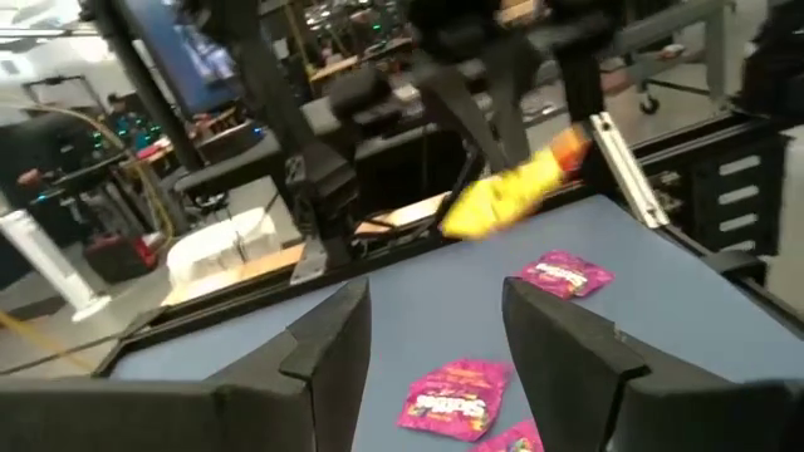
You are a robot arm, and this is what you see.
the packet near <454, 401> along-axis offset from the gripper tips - 6.6 inches
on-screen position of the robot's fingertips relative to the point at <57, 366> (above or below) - above
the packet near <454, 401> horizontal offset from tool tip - right 1.2 inches
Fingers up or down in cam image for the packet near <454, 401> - down
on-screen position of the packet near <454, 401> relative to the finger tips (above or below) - below
